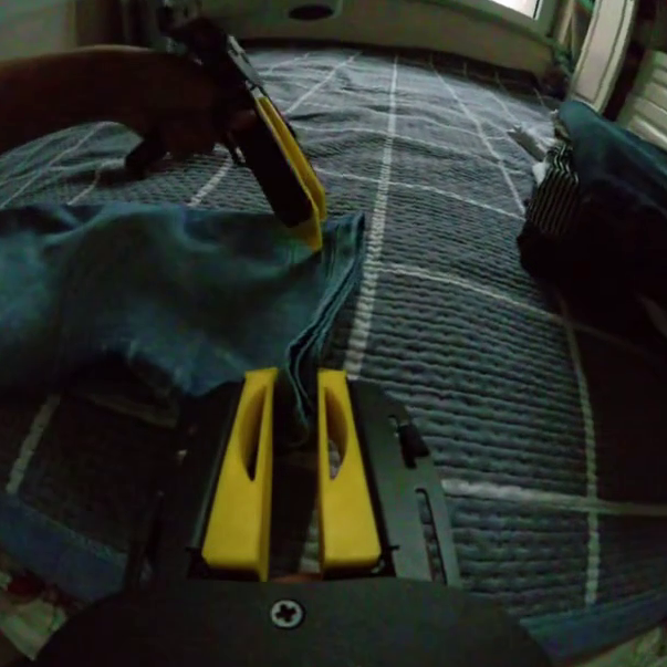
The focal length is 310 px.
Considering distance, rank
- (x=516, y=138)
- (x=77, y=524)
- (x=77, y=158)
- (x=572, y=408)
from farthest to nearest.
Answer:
(x=516, y=138)
(x=77, y=158)
(x=572, y=408)
(x=77, y=524)

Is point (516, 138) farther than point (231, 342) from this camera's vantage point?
Yes

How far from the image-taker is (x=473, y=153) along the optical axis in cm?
57.8

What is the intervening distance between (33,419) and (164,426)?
0.139m

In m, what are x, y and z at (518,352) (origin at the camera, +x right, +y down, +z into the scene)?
(0.182, 0.013, 0.277)

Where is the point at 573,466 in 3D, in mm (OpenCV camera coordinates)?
(215, 107, 212)

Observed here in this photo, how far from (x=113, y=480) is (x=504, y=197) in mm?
646

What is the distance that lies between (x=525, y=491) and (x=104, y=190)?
0.668 meters

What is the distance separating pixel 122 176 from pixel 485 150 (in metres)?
0.722

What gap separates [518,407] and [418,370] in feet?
0.319

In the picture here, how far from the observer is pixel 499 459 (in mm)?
211

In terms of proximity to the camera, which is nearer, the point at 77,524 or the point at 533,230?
the point at 77,524

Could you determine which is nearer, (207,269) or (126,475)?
(126,475)

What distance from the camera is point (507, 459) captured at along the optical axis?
8.34 inches

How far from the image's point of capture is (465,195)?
1.484 ft

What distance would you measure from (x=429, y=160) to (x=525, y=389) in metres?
0.449

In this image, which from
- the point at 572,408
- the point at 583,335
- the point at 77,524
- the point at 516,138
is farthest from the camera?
the point at 516,138

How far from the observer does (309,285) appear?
287 millimetres

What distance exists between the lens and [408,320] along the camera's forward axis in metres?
0.284

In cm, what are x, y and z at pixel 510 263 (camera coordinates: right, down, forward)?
(22.2, -9.3, 35.8)

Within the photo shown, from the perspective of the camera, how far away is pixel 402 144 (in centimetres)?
55.4

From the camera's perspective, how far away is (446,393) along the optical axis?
0.242 m

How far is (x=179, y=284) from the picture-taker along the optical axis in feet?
0.881
